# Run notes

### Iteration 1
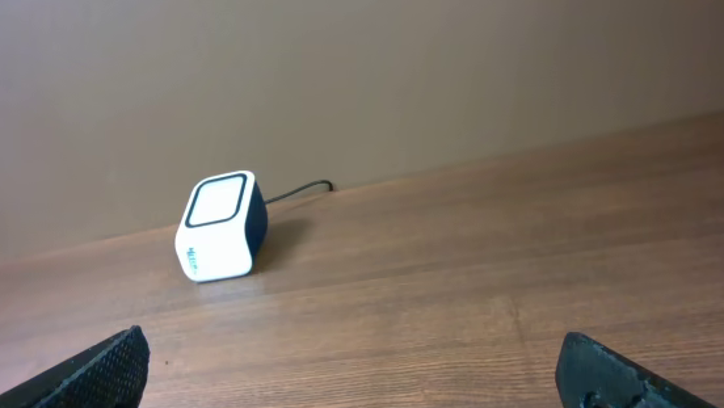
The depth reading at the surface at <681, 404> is 6 centimetres.

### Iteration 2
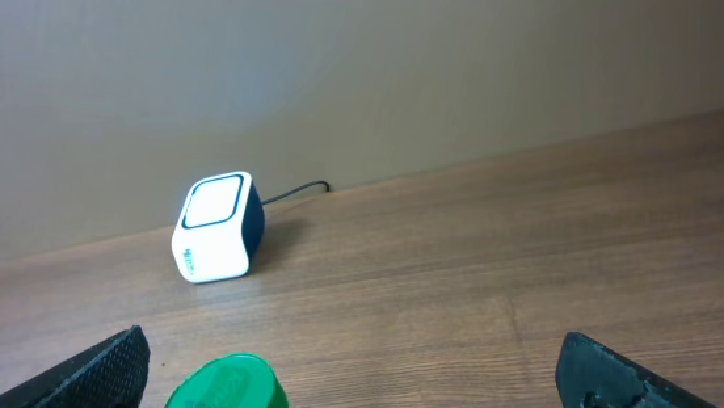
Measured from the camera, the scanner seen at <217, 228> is 49 centimetres away.
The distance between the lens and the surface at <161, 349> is 41 centimetres.
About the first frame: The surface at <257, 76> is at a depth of 57 centimetres.

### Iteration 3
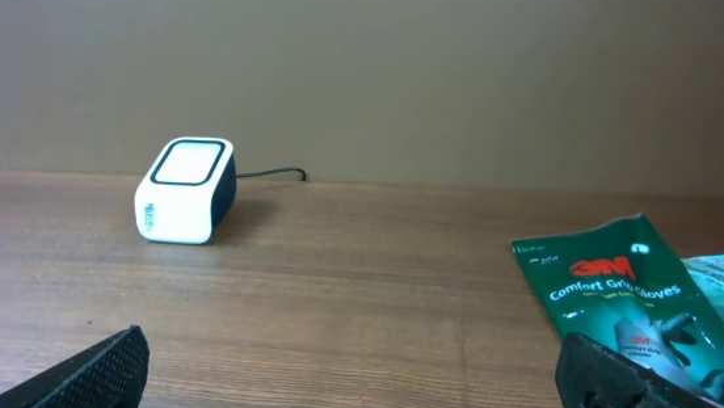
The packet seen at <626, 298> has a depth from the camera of 38 centimetres.
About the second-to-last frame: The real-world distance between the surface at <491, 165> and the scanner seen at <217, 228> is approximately 37 centimetres.
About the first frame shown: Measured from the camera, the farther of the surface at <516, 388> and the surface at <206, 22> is the surface at <206, 22>.
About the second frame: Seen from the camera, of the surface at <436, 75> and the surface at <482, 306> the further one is the surface at <436, 75>.
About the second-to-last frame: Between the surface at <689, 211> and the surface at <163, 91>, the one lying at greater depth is the surface at <163, 91>.
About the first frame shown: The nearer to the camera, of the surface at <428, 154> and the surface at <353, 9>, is the surface at <353, 9>.
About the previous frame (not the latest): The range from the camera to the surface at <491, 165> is 59 centimetres.
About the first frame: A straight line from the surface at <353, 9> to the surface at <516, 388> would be 45 centimetres long.
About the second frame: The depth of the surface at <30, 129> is 63 centimetres.
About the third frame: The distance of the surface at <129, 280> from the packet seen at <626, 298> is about 47 centimetres.
